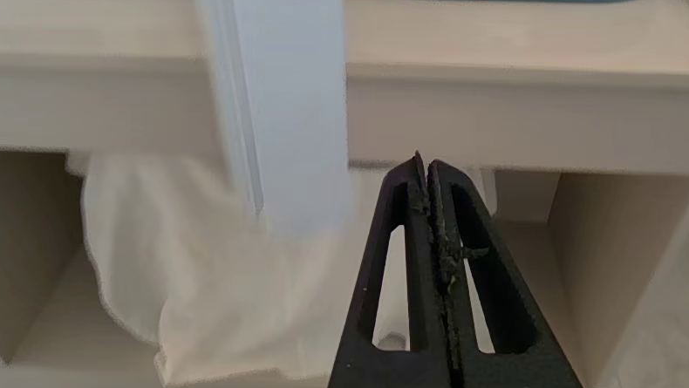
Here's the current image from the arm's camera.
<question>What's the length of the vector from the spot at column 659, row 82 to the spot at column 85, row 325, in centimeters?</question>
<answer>My estimate is 80.1 cm.</answer>
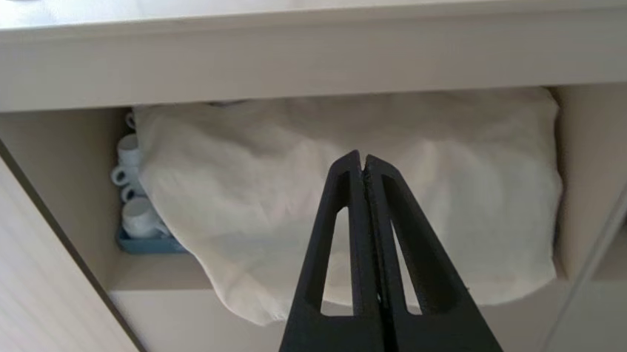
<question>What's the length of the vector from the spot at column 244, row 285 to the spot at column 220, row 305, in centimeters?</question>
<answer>My estimate is 7.5 cm.</answer>
